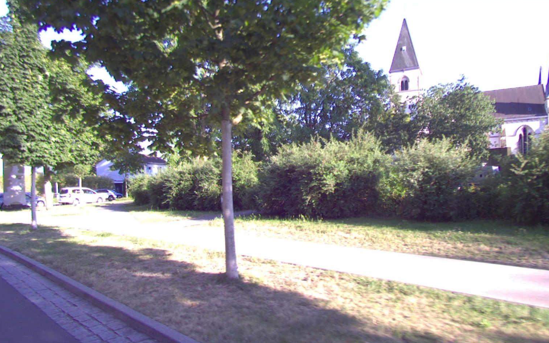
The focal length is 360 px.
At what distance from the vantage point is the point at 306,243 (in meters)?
8.47

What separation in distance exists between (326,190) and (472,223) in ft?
13.1

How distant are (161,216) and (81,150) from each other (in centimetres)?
726

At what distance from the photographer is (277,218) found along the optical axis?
13302 mm

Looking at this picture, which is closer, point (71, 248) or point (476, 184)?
point (476, 184)

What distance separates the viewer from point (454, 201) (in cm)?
899

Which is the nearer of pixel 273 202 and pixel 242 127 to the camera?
pixel 242 127

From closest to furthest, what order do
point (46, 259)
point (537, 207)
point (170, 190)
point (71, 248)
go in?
point (537, 207)
point (46, 259)
point (71, 248)
point (170, 190)

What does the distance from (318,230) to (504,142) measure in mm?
75123

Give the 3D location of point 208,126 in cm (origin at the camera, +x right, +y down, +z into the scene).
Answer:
(-114, -76, 638)

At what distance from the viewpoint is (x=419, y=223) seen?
32.5 feet

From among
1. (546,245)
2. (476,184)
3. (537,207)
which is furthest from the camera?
(476,184)

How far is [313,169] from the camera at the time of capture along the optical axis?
11308 millimetres

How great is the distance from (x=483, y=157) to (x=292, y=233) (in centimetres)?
520

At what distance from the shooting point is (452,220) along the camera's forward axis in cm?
942

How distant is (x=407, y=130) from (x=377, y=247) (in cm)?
4303

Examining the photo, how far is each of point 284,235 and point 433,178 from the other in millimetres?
4141

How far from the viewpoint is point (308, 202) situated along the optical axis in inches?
441

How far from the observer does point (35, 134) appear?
1259cm

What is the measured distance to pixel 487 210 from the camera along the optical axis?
9.33 metres

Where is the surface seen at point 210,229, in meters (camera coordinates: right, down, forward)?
(-2.16, 1.92, 12.43)

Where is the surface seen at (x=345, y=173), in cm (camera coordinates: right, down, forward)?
(215, 8, 1088)

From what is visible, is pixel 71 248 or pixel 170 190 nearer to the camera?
pixel 71 248
